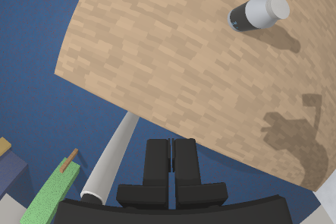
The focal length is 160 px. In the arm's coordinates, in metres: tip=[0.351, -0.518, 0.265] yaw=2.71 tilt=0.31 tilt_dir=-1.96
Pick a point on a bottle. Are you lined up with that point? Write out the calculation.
Bottle: pixel (258, 14)
Going straight down, the gripper lands at: (171, 81)
Gap right in the picture ≈ 0.117 m
Gap up in the picture ≈ 0.118 m
Picture right, in the arm's axes = (cos(yaw), sin(yaw)) = (cos(2.71), sin(2.71)) = (-0.908, 0.418)
Picture up, in the arm's axes = (-sin(yaw), cos(yaw)) = (-0.418, -0.908)
Move = gap right × picture right + gap up × picture up = 0.117 × (-0.908, 0.418) + 0.118 × (-0.418, -0.908) = (-0.156, -0.058) m
Target = tip + move = (0.351, -0.518) + (-0.156, -0.058) = (0.195, -0.576) m
Length of the move = √((-0.156)² + (-0.058)²) = 0.166 m
Lined up (within 0.02 m)? 0.166 ≥ 0.02, so no
